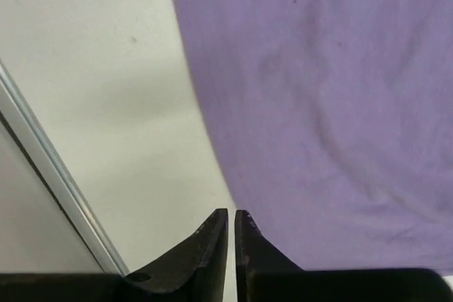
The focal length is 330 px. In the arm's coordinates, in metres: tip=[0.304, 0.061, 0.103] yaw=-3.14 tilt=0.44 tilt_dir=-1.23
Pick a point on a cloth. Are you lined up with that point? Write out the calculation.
Cloth: pixel (356, 94)
Spot straight below the gripper: (253, 144)
Offset right in the picture ≈ 0.065 m
Offset up in the picture ≈ 0.038 m
Picture right, in the arm's axes = (cos(yaw), sin(yaw)) = (cos(-3.14), sin(-3.14)) = (-1.000, -0.002)
Picture up, in the arm's axes = (-sin(yaw), cos(yaw)) = (0.002, -1.000)
Move = offset right · picture right + offset up · picture up = 0.065 · (-1.000, -0.002) + 0.038 · (0.002, -1.000) = (-0.065, -0.038) m
Goal = tip + move = (0.304, 0.061) + (-0.065, -0.038) = (0.239, 0.023) m
Length of the move = √((-0.065)² + (-0.038)²) = 0.075 m
Lined up (within 0.02 m)? 0.075 ≥ 0.02, so no
